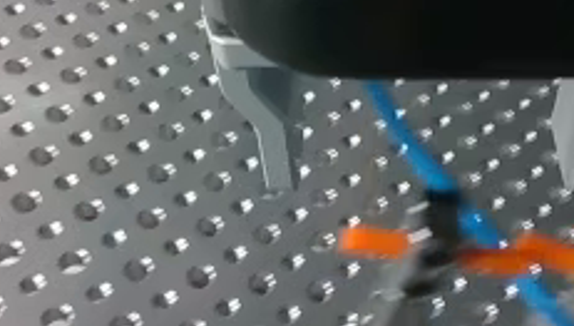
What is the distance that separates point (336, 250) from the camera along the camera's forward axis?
0.895 ft

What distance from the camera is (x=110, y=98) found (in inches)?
11.80

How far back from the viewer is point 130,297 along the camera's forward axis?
0.823 feet

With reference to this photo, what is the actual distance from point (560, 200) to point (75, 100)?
19.8cm

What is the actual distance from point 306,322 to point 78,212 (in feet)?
0.28

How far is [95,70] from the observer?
0.31 meters

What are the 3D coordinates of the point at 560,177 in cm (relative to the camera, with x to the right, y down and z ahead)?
(11.6, 0.7, 31.0)

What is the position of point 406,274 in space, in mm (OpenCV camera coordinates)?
(14, 13, 86)

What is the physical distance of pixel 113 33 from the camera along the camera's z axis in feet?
1.07

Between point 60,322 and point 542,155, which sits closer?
point 60,322

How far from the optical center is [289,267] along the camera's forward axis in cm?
27.0

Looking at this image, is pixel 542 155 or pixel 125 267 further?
pixel 542 155

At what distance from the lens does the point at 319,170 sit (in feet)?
0.96

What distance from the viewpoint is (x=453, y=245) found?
0.08 m

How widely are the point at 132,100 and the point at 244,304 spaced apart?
3.76 inches

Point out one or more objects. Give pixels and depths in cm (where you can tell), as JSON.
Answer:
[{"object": "thin blue cable", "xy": [401, 128]}, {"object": "blurred orange-tabbed fork clip", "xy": [567, 260], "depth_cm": 8.9}]

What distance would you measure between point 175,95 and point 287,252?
0.271 feet

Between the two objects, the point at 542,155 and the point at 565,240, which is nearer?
the point at 565,240
